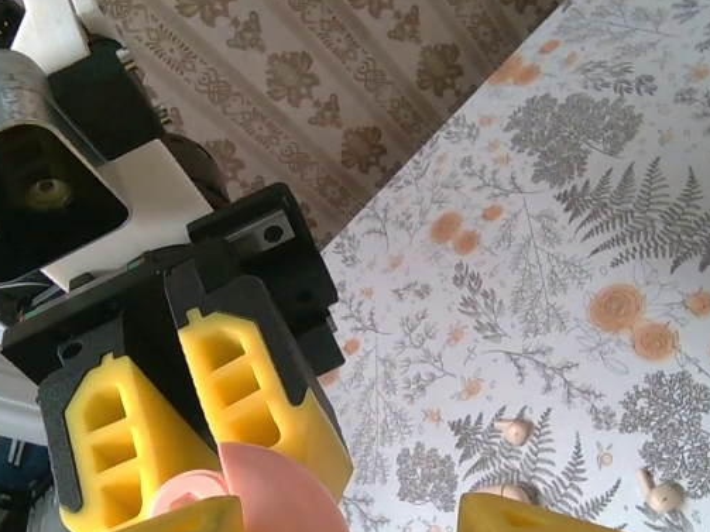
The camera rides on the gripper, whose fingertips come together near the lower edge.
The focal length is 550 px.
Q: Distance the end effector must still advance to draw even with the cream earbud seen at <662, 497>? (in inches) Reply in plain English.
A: In the pointing direction, the distance still to close between the jaws and the cream earbud seen at <662, 497> is 7.1 in.
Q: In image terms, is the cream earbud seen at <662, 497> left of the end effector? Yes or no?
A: no
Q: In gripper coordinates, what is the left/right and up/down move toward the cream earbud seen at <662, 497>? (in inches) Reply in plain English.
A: The sideways and vertical offset from the gripper's axis to the cream earbud seen at <662, 497> is 7.6 in right and 6.7 in down.
